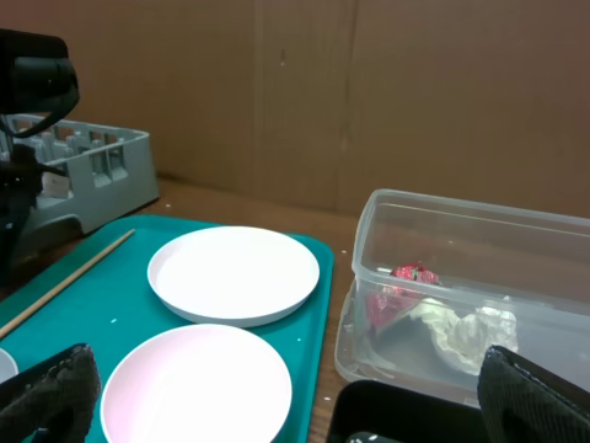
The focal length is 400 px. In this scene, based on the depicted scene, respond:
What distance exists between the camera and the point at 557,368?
0.278m

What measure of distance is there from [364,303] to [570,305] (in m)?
0.262

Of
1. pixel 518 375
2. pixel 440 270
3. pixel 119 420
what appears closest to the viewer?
pixel 518 375

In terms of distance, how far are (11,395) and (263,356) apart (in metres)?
0.251

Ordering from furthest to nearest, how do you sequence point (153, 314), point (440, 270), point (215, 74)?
point (215, 74)
point (440, 270)
point (153, 314)

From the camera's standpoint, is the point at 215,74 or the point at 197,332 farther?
the point at 215,74

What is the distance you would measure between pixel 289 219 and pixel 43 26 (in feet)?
1.862

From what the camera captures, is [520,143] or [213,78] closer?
[520,143]

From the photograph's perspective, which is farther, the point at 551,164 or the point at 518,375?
the point at 551,164

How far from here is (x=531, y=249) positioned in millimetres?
418

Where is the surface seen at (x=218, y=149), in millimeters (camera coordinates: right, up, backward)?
(-131, 123, -676)

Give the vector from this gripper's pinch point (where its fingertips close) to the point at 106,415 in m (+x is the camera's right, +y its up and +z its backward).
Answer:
(-0.124, -0.095, -0.167)

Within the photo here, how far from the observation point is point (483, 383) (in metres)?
0.094

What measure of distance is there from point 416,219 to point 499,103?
208 mm

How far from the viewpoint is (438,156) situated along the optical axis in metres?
0.564

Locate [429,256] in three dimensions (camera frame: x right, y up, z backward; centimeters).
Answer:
(15.3, -4.0, -45.6)

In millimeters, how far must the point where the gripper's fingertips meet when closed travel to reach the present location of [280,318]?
298

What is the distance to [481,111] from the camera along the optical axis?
52.3 centimetres

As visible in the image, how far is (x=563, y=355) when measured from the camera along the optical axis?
10.71 inches

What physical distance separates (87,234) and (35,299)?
0.507 ft

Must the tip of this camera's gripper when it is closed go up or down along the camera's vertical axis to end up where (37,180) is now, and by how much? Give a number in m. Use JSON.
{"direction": "up", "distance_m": 0.072}

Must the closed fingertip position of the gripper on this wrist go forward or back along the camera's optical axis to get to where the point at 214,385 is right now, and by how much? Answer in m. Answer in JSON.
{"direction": "forward", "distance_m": 0.190}

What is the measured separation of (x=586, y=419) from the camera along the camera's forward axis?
6.3 centimetres

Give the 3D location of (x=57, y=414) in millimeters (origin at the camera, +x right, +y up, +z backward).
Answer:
(-48, -39, -78)

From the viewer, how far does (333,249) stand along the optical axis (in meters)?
0.537

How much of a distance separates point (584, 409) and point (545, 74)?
53.5 cm

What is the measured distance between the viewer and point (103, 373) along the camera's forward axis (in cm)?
31.8
